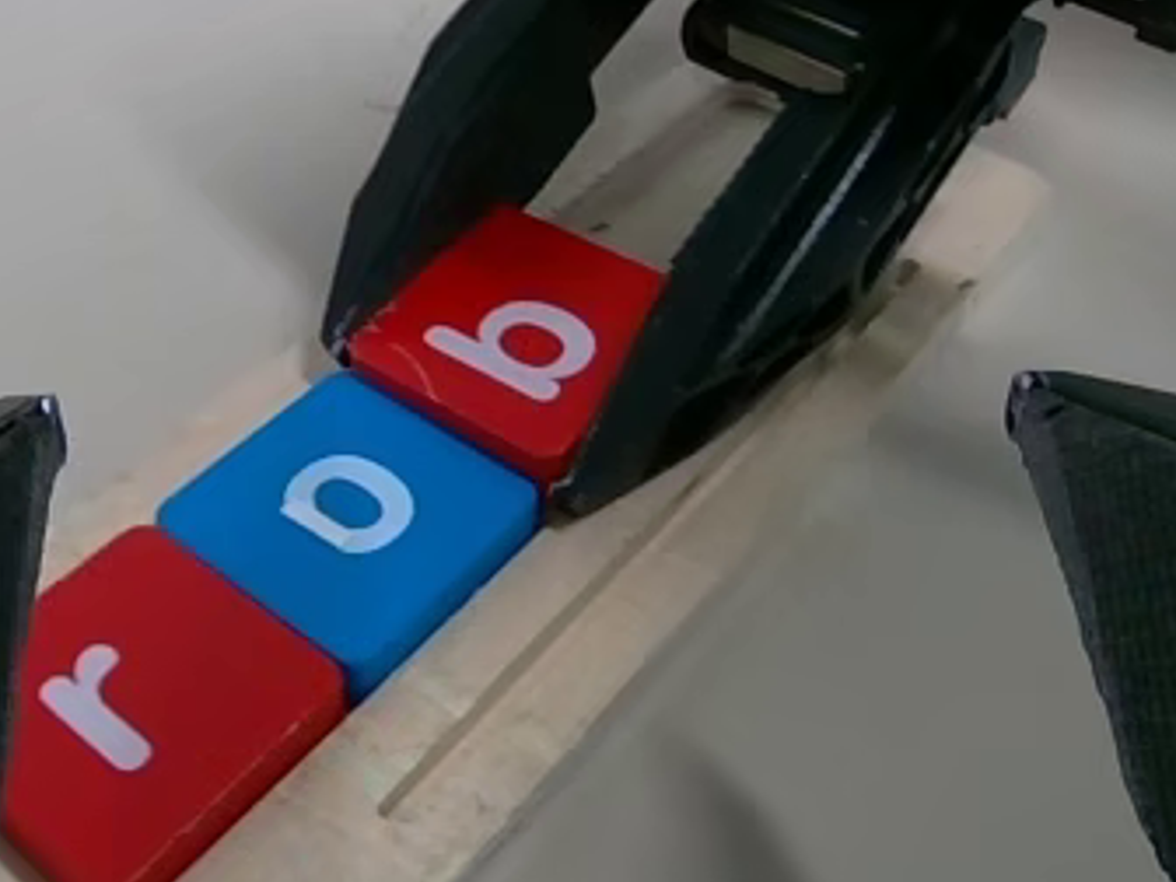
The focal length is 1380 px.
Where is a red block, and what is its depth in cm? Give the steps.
Location: (166, 705)
Endpoints: (11, 839), (246, 604)
Span in the image = sqrt((246 - 11)**2 + (839 - 604)**2) = 332 px
Physical span ~ 3.0 cm
Distance from the camera = focal length * physical span / span in the image = 1380 * 3.0 / 332 = 12.5 cm
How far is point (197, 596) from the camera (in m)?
0.135
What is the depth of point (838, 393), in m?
0.170
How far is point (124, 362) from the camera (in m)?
0.172
